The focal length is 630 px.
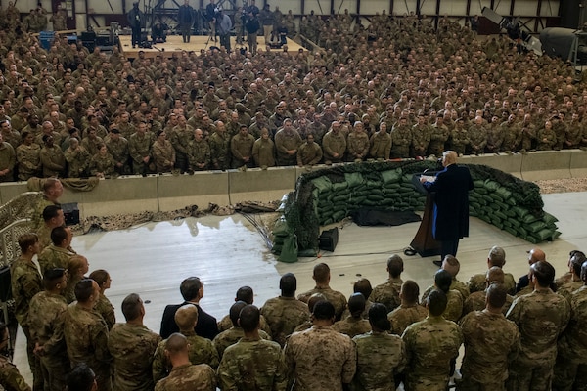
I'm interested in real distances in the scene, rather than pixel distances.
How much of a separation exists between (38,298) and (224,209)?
5.97 m

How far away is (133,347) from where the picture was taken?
485cm

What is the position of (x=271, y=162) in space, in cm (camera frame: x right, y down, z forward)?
(-43, -64, 1235)

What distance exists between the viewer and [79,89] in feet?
47.8

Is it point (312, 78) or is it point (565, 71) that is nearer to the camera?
point (312, 78)

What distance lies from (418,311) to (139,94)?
12220 mm

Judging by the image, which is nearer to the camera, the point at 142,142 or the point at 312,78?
the point at 142,142

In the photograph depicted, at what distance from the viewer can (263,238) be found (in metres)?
10.0

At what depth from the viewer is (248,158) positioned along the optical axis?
1224cm

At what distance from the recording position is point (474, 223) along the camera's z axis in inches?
430

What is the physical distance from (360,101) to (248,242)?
24.8ft

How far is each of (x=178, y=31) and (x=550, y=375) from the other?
2434cm

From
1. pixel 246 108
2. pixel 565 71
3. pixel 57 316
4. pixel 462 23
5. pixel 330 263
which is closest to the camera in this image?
pixel 57 316

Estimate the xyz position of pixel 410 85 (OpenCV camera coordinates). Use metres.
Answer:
(3.37, -3.17, 18.12)

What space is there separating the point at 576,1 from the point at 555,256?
26.5 m

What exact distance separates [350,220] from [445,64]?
1369 cm

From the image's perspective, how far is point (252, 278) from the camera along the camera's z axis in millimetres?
8703

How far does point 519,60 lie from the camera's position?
23.8 m

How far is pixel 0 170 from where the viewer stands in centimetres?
1087

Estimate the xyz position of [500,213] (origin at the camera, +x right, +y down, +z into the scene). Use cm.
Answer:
(347, 30, 1054)

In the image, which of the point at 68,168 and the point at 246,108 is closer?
the point at 68,168

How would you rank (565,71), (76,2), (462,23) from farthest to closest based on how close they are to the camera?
(462,23)
(76,2)
(565,71)

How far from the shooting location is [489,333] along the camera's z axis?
5133 mm
